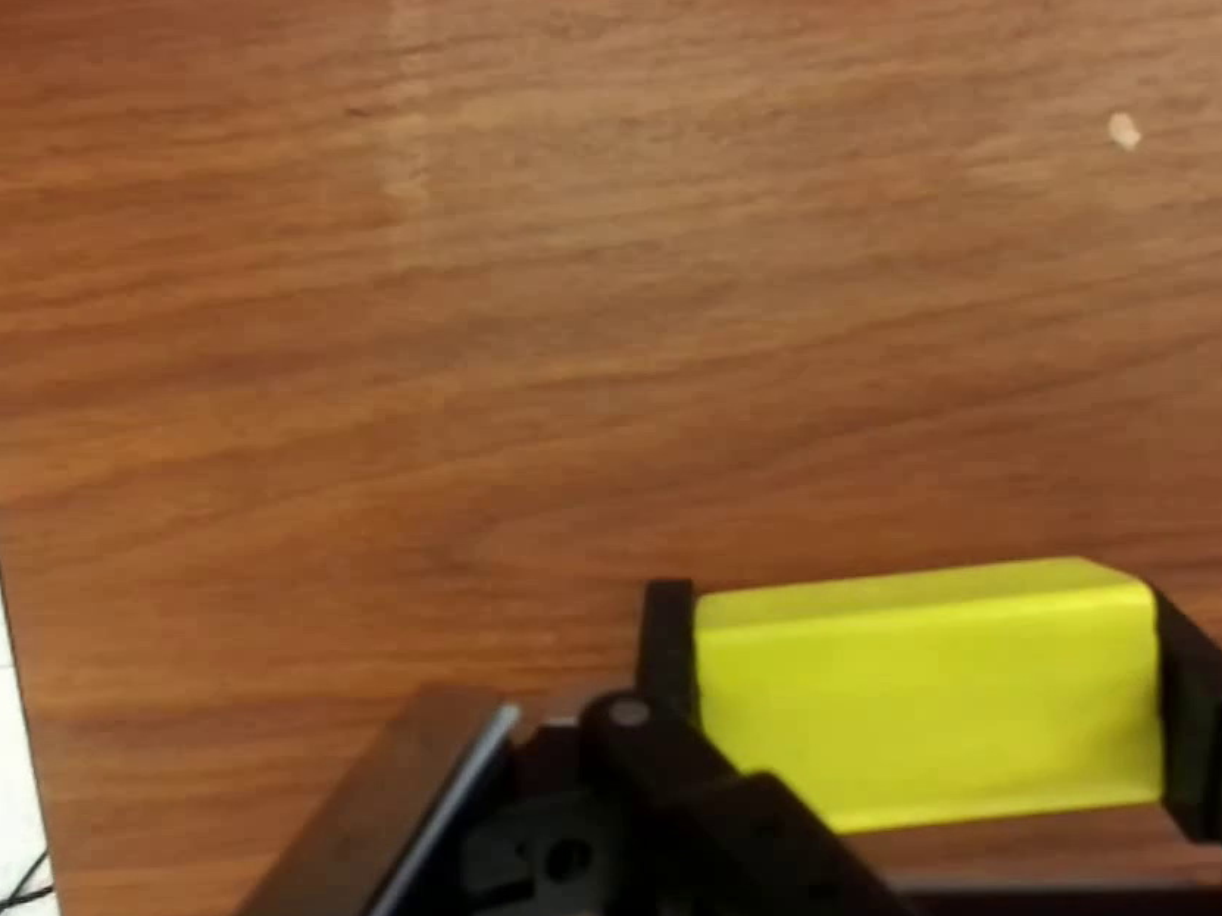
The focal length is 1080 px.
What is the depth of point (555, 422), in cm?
18.4
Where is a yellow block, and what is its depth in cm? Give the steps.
Position in the image: (963, 710)
Edges: (919, 572), (945, 824)
Size in the image = √((945 − 919)² + (824 − 572)²) = 253 px
True size ≈ 3.6 cm
Distance from the camera = focal length × true size ÷ size in the image = 1080 × 3.6 ÷ 253 = 15.4 cm
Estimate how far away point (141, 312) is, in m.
0.18
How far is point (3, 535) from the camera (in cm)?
19.1
